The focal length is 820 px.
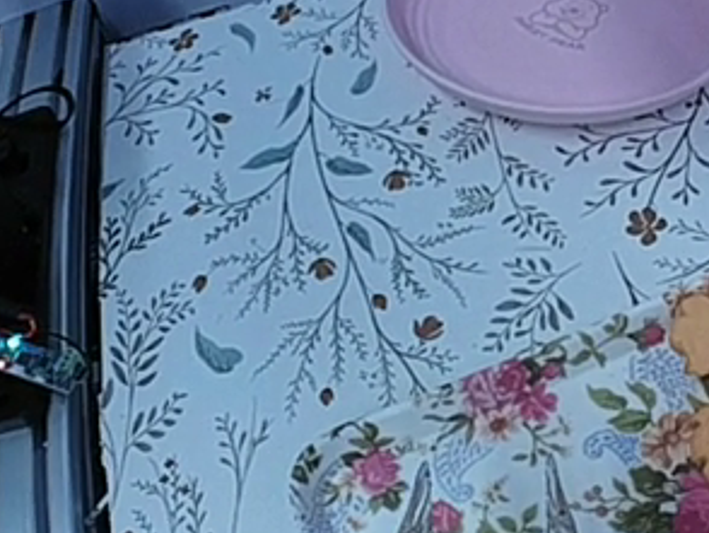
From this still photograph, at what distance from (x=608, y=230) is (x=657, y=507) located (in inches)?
4.97

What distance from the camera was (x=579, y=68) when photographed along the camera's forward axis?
0.393 meters

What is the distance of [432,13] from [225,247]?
17.4cm

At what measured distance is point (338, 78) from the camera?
1.411 feet

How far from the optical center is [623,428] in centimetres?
28.9

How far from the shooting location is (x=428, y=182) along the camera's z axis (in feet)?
1.240

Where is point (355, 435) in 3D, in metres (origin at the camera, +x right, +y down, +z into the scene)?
(0.000, 0.062, 0.299)

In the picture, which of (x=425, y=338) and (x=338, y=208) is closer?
(x=425, y=338)

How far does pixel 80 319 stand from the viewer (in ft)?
1.210

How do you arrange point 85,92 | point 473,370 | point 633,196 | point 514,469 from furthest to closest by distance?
point 85,92
point 633,196
point 473,370
point 514,469

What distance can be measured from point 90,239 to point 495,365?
0.685 ft

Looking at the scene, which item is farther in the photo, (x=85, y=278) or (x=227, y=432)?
(x=85, y=278)

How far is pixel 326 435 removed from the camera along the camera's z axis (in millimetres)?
298

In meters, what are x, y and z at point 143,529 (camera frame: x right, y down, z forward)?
(-0.084, 0.103, 0.307)

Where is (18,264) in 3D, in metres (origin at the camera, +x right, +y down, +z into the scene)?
(-0.163, 0.001, 0.377)

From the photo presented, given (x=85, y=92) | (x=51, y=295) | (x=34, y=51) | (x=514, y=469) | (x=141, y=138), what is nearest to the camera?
(x=514, y=469)

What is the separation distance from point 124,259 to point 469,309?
16.8 cm

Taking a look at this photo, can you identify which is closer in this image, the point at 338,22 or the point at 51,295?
the point at 51,295

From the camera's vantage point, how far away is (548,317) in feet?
1.069

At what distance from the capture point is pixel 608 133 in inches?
14.69

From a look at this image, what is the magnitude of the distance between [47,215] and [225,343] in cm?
13.0

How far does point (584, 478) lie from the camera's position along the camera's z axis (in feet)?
0.922

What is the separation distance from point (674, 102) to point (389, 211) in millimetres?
142
